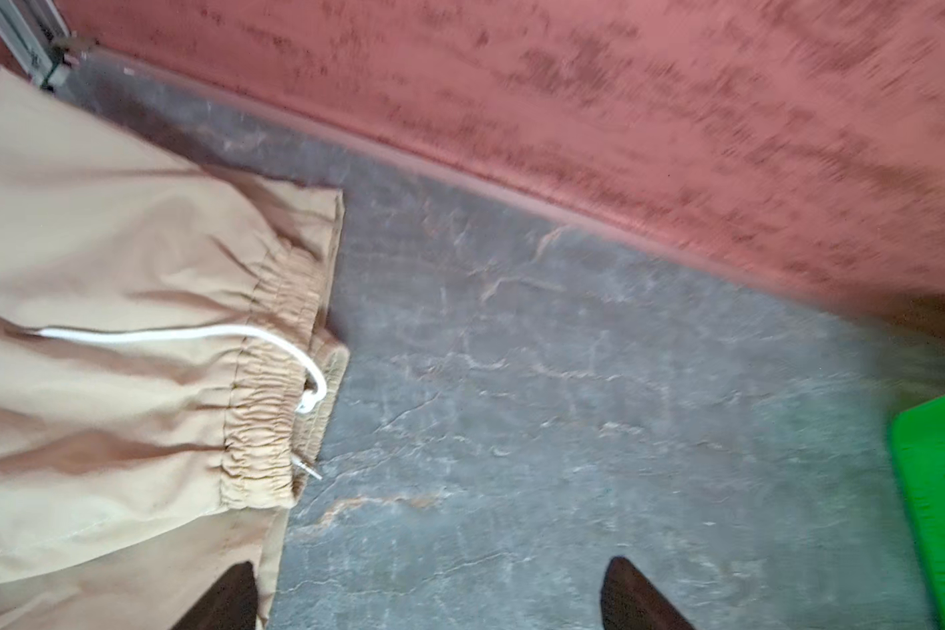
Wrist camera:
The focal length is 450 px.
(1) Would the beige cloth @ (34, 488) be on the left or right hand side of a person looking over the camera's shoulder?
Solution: left
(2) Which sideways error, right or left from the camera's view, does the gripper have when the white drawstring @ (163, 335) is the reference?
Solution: right
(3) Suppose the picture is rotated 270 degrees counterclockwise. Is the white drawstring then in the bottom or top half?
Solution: top
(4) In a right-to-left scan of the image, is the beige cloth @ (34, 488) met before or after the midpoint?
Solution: after
